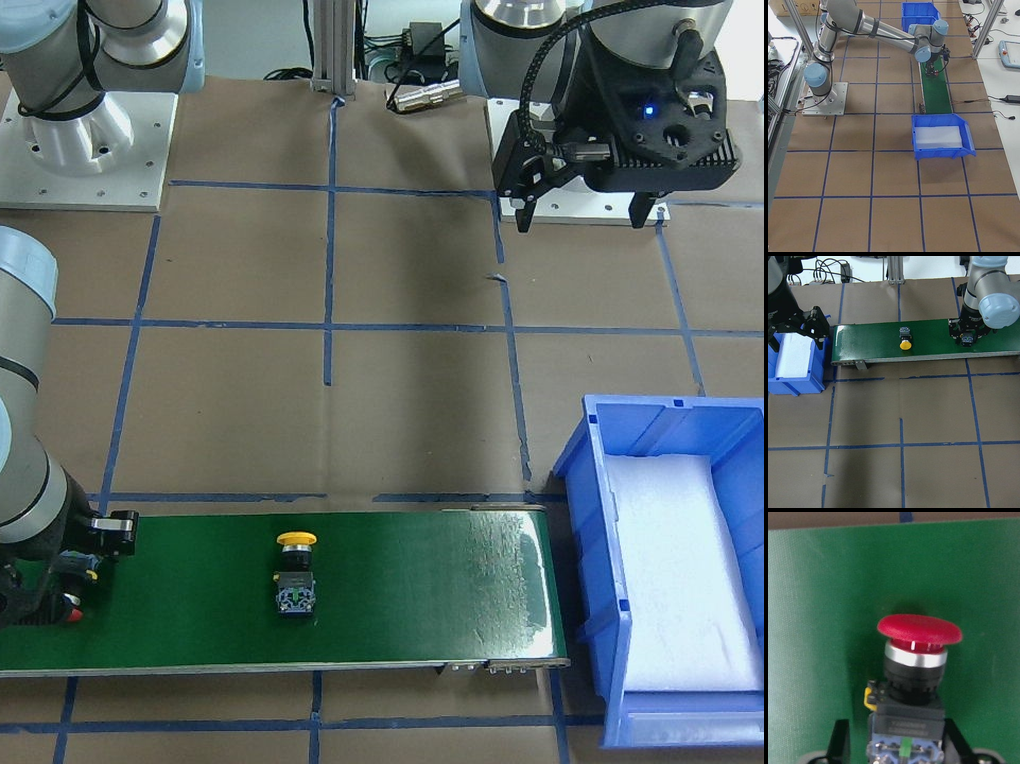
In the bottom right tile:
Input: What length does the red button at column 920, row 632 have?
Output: I'd guess 1.6 in.
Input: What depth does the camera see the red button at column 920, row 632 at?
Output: It's 5.1 in away.
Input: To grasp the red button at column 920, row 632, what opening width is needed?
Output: I'd estimate 0.7 in.
